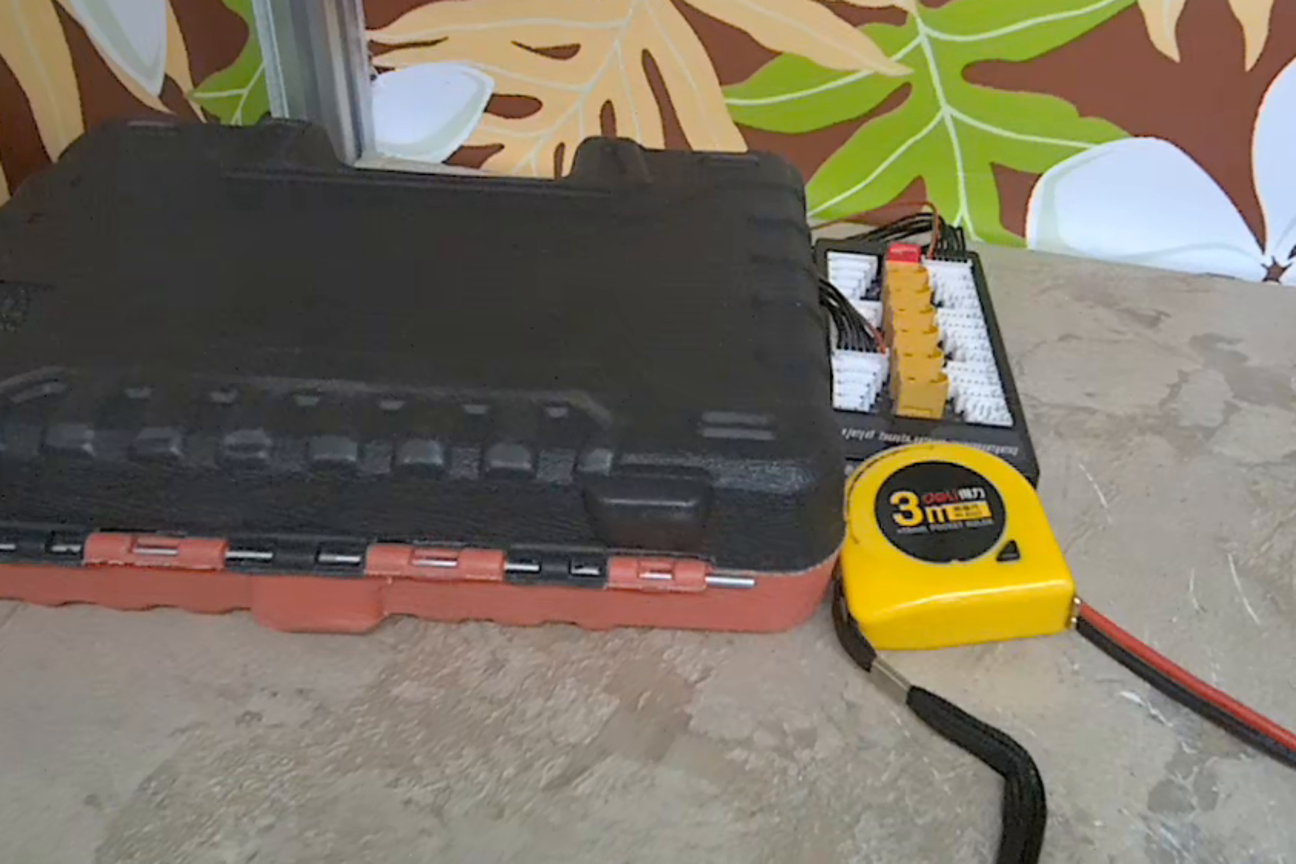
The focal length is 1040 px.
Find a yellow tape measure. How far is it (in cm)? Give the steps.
Location: (949, 544)
Endpoints: (940, 443), (964, 643)
Span in the image = √((964 - 940)² + (643 - 443)²) = 201 px
Actual span ≈ 5.4 cm
Distance = focal length · actual span / span in the image = 1040 · 5.4 / 201 = 27.9 cm
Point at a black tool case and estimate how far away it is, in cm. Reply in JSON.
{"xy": [294, 385], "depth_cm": 25.7}
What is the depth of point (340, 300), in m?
0.29
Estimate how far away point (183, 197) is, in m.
0.34
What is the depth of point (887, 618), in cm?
26.6
